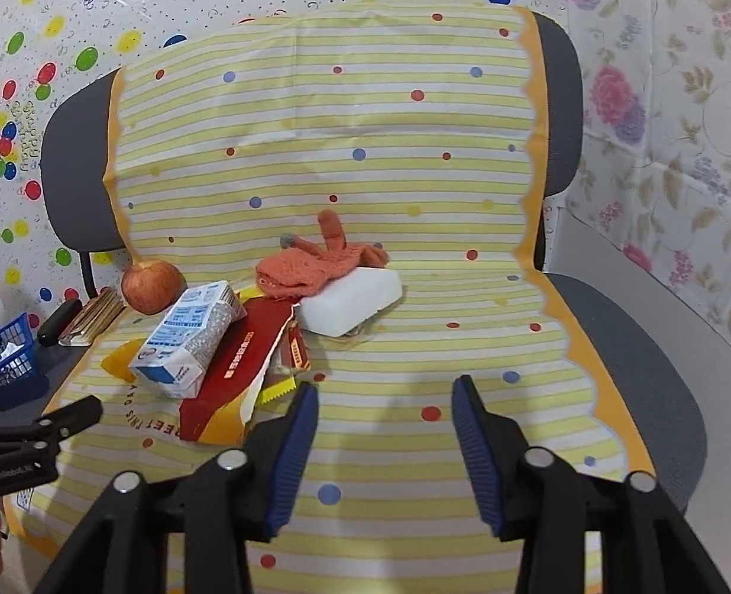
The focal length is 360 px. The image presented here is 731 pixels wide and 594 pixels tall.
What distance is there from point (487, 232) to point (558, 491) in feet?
1.342

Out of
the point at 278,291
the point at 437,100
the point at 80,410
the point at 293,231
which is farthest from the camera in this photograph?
the point at 293,231

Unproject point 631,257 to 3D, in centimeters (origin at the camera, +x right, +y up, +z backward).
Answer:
(46.6, 7.2, -51.6)

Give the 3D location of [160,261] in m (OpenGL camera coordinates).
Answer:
(-0.280, 0.049, -0.441)

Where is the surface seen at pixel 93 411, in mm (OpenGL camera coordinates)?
(-168, -69, -169)

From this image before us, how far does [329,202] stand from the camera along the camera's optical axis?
0.422m

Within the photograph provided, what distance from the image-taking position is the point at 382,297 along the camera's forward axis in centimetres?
35.6

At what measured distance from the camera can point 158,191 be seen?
1.348 feet

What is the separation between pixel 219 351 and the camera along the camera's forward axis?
29.9 cm

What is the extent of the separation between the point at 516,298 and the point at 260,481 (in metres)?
0.360

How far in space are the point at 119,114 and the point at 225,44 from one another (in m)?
0.182

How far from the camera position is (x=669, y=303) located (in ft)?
1.433

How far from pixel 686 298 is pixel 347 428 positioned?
53.0 cm

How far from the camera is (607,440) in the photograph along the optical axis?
0.678ft

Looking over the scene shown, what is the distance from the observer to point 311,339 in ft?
1.122

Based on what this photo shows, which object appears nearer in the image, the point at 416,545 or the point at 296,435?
the point at 296,435

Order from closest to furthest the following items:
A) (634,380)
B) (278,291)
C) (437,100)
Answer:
(634,380), (278,291), (437,100)

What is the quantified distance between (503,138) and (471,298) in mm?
193

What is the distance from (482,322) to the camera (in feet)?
1.147

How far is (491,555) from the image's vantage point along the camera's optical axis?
0.540 feet

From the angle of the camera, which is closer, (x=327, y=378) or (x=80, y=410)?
(x=80, y=410)

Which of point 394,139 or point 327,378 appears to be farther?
point 394,139

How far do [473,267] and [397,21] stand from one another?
1.069 ft
